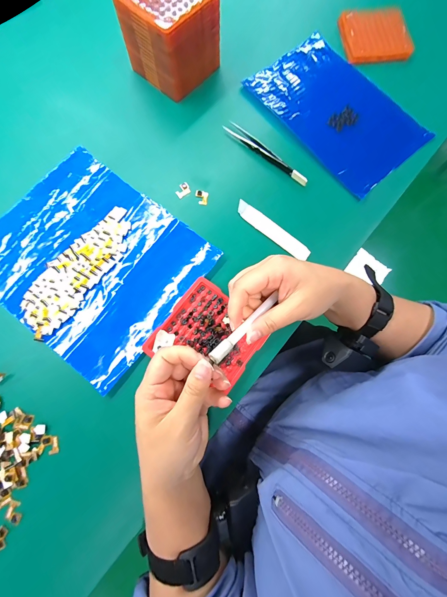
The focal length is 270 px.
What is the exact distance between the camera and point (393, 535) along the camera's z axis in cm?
16.1

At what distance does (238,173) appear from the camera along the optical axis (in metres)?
0.335

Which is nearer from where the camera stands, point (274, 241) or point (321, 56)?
point (274, 241)

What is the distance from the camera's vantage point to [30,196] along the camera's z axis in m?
0.333

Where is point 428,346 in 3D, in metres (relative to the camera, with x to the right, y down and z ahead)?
(0.229, 0.053, 0.279)

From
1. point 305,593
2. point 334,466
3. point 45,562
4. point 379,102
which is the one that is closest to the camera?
point 305,593

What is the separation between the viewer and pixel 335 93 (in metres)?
0.357

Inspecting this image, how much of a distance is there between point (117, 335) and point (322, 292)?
0.710 feet

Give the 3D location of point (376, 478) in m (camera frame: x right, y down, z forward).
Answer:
(0.110, 0.128, 0.179)

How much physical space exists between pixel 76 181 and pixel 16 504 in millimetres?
340

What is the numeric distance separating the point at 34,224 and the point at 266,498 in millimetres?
375

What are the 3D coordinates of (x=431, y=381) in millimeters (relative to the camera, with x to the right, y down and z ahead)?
(182, 72, 217)

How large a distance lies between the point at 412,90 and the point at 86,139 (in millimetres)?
1488

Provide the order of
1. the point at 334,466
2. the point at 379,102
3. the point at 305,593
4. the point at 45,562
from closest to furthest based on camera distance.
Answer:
the point at 305,593 → the point at 334,466 → the point at 45,562 → the point at 379,102

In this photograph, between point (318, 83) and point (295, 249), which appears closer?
point (295, 249)

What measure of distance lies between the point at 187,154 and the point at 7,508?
417 millimetres

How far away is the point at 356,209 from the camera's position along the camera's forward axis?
0.322 m

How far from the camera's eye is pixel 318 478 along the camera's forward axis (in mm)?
197

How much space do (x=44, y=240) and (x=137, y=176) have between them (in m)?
0.129

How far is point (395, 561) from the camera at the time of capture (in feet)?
0.500

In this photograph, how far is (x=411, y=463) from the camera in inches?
6.71

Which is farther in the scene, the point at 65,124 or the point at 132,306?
the point at 65,124

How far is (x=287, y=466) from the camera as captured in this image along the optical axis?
0.224 metres
